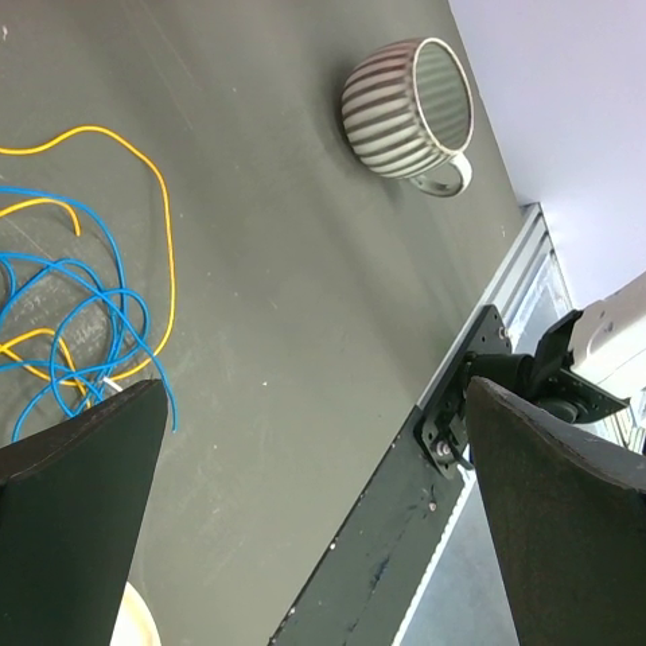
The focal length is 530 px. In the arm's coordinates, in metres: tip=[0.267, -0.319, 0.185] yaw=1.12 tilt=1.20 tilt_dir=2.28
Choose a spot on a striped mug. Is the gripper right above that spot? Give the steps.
Striped mug: pixel (407, 97)
Where the gripper would land: (83, 397)
Offset right in the picture: about 0.181 m
Offset up in the picture: about 0.211 m
Picture right, in the arm's axes = (cos(yaw), sin(yaw)) = (cos(1.12), sin(1.12)) = (0.436, 0.900)
Picture up, in the arm's axes = (-sin(yaw), cos(yaw)) = (-0.900, 0.436)
Move = offset right * picture right + offset up * picture up = 0.181 * (0.436, 0.900) + 0.211 * (-0.900, 0.436) = (-0.111, 0.255) m
Goal = tip + move = (0.267, -0.319) + (-0.111, 0.255) = (0.156, -0.064) m
Length of the move = sqrt((-0.111)^2 + 0.255^2) = 0.278 m
Lined up (within 0.02 m)? 0.278 >= 0.02, so no
